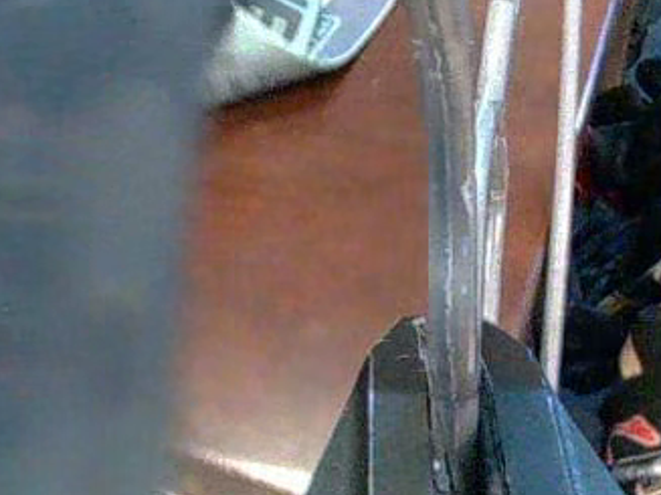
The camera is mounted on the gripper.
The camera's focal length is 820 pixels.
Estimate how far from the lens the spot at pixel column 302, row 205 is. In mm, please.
232 mm

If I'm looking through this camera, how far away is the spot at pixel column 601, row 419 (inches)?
15.5 in

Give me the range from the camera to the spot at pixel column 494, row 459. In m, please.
0.077 m

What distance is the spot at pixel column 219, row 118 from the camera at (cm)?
26.8 cm

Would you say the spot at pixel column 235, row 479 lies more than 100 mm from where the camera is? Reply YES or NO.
YES

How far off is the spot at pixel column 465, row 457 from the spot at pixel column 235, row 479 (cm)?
12.0 cm

